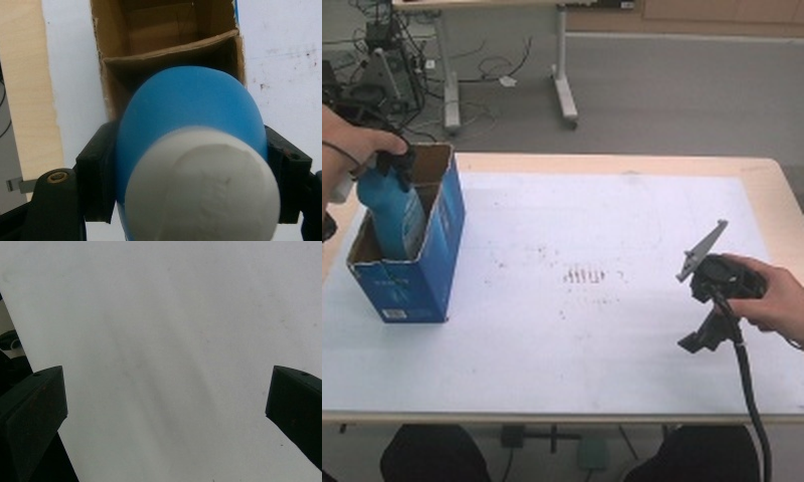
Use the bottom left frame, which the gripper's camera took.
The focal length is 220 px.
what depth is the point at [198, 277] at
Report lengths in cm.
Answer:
Maybe 17.5 cm.
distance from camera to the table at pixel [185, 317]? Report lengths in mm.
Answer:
Around 175 mm.
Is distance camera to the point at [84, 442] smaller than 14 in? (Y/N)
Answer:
Y
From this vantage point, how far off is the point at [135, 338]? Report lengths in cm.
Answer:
It's about 17.6 cm away.
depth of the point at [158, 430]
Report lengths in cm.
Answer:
17.6 cm from the camera.
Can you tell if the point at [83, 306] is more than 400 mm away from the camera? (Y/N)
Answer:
N
